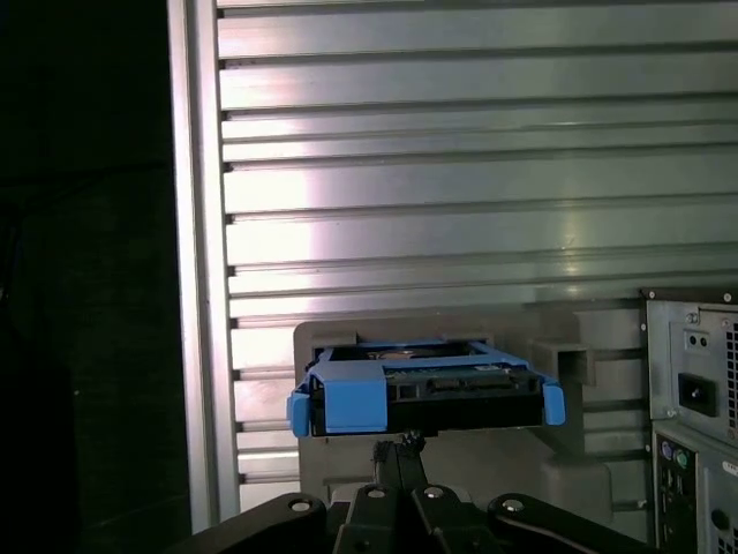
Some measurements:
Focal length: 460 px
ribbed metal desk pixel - (461, 174)
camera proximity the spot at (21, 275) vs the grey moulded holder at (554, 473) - the grey moulded holder at (554, 473)
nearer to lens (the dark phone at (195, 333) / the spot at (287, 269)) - not in view
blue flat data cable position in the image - no blue flat data cable visible
